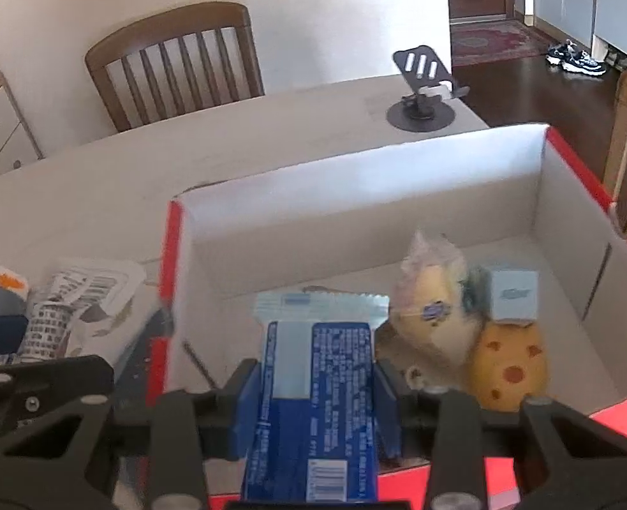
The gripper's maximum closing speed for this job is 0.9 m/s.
From where this photo was taken, how far away is the blue wrapped snack bar seen at (314, 378) (cm)? Digits only. 13.8
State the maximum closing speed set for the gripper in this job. The maximum closing speed is 0.9 m/s.
In this photo, does the spot at (333, 66) lie less than 300 cm from the point the shot was taken from? yes
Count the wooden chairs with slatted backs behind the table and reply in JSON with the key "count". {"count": 1}
Is distance camera to the spot at (108, 313) smaller than 10 cm? no
Find the depth of the spot at (193, 255). (Unit: cm) Digits only. 32.6
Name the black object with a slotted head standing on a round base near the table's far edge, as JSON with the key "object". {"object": "phone holder or stand"}
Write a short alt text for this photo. A gripper holds a blue wrapped packet over an open box on a table.
